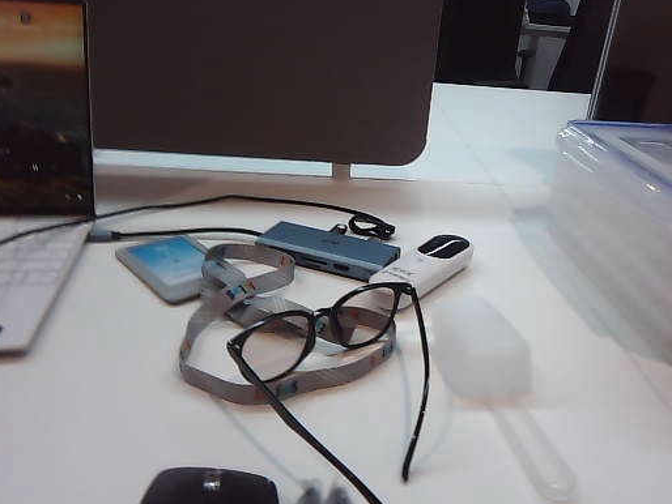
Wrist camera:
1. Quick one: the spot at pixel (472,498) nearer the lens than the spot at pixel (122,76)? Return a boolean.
True
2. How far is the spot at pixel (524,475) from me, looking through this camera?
~12.3 inches.
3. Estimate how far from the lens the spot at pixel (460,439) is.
~13.3 inches.
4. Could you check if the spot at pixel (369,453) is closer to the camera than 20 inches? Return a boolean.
True
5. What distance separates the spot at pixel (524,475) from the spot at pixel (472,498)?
~1.4 inches.
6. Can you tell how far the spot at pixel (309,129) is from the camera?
~28.3 inches.
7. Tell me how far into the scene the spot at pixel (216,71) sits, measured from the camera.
~27.0 inches.
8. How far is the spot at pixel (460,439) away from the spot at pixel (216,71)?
~20.1 inches.
